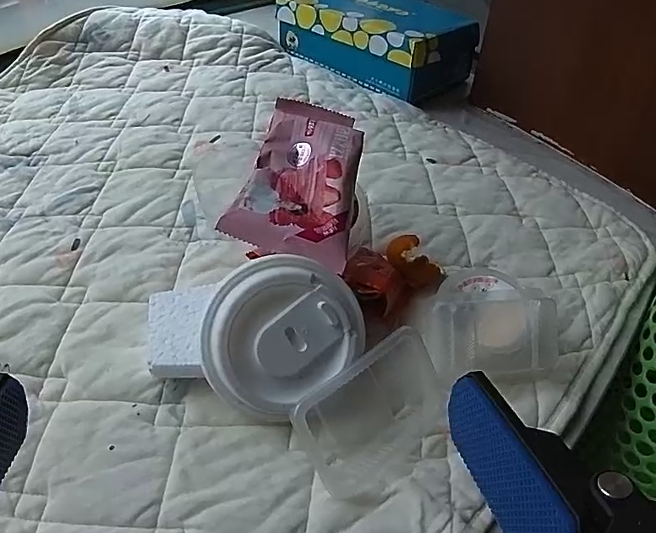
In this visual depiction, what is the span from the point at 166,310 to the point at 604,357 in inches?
12.39

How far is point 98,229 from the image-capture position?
1.265 ft

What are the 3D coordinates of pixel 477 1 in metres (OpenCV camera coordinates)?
(0.409, -0.661, 1.175)

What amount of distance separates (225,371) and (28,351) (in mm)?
141

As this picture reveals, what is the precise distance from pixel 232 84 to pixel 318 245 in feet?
1.153

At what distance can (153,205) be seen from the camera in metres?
0.409

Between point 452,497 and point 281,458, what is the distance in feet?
0.323

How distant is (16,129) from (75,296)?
0.266m

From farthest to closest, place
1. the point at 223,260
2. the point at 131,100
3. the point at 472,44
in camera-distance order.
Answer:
the point at 472,44 → the point at 131,100 → the point at 223,260

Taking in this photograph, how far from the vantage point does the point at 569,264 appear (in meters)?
0.410

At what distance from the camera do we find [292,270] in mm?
283

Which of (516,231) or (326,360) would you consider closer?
(326,360)

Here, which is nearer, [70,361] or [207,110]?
[70,361]

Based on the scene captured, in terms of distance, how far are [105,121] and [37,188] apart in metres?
0.127

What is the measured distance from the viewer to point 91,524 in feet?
0.745

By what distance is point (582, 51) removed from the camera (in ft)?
1.571

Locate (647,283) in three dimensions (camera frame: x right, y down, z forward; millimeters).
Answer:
(296, 20, 414)

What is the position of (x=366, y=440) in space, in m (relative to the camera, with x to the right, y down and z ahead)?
(0.024, 0.099, 0.285)

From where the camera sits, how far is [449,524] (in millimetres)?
250

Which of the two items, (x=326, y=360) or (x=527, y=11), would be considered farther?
(x=527, y=11)

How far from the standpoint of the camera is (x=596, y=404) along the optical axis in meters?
0.327

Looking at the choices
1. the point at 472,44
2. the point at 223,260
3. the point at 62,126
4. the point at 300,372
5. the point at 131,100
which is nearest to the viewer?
the point at 300,372

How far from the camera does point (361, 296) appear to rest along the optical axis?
325mm
